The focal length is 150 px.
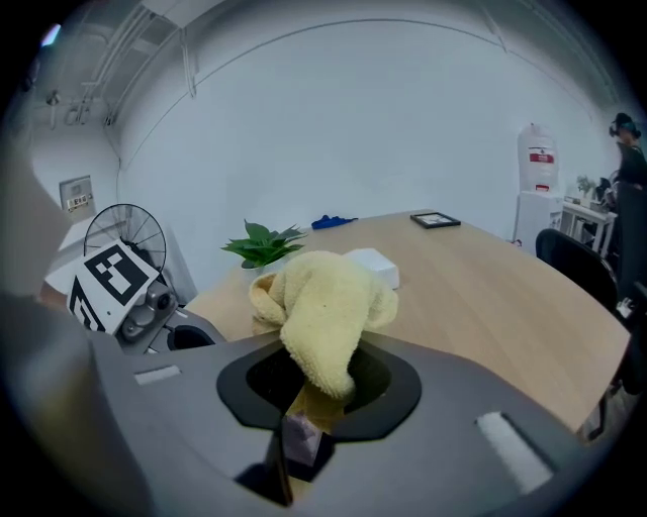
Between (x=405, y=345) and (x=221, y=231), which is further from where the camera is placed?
(x=221, y=231)

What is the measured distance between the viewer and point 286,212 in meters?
0.95

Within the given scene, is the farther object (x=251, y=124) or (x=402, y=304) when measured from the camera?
(x=251, y=124)

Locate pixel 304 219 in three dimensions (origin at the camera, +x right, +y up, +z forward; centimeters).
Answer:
(-12.6, 22.0, 95.9)

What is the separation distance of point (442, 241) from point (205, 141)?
149.2 centimetres

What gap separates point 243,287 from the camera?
41.7 centimetres

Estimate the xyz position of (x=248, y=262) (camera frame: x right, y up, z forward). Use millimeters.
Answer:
(-165, -18, 311)

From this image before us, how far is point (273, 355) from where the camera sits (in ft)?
0.22

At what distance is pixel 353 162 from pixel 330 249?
588mm

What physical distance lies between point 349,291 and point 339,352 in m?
0.03

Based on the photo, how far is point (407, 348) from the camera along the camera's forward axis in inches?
2.73

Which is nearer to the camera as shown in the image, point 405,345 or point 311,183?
point 405,345

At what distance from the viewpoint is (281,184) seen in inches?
34.57

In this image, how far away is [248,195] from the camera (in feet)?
3.01

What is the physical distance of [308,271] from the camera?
0.09 metres

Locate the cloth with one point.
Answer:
[327, 302]

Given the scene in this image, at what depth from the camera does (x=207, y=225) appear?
1.03 meters

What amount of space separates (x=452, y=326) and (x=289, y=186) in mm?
968
